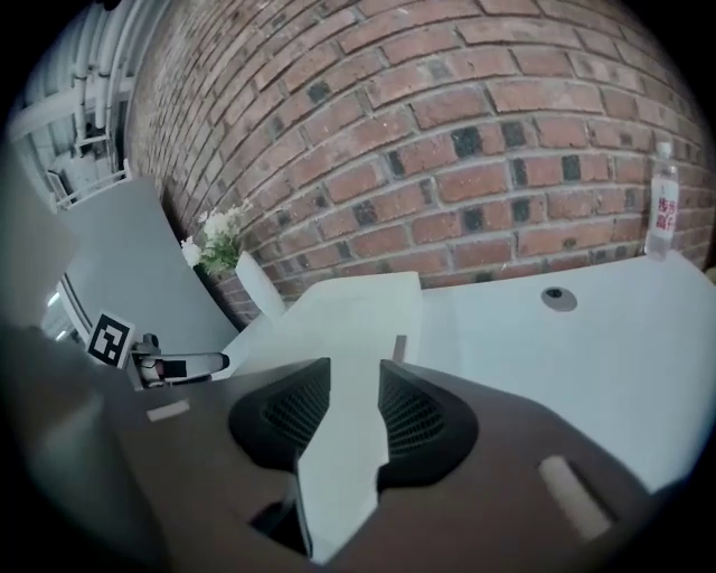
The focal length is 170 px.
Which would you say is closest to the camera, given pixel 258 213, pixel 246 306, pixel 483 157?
pixel 483 157

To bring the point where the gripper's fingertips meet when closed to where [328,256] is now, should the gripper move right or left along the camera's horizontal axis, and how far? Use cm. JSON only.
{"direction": "left", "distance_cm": 5.9}

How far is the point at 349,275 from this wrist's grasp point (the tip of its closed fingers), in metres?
0.29

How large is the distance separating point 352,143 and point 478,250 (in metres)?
0.28

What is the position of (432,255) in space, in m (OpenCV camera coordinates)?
(0.138, -0.045, 0.293)

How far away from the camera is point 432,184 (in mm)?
229

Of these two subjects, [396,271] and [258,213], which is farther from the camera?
[258,213]

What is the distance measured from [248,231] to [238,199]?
9.1cm

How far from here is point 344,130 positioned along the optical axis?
0.22 metres

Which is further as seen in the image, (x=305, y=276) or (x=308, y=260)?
(x=305, y=276)

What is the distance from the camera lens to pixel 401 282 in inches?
11.13

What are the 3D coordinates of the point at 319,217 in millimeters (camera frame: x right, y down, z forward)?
(-78, -128, 329)

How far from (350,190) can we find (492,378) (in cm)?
34.6

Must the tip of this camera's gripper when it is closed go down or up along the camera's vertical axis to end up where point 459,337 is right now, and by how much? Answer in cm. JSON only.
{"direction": "down", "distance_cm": 2.8}

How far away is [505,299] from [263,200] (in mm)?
526

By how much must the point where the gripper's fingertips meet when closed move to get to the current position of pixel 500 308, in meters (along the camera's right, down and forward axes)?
(0.226, -0.010, 0.104)

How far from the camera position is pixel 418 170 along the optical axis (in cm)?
22.5

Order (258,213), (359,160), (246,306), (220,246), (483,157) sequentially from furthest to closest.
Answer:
1. (246,306)
2. (258,213)
3. (220,246)
4. (359,160)
5. (483,157)

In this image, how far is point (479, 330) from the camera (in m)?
0.20

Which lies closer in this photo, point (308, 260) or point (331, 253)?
point (331, 253)

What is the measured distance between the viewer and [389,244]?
0.31 meters

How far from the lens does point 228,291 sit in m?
0.69

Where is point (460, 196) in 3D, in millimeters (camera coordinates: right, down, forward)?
(161, -131, 224)

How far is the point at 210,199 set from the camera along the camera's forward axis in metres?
0.41

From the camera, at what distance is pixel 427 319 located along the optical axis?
0.27m

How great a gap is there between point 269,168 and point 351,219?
21.9 centimetres

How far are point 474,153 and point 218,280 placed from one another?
980 mm
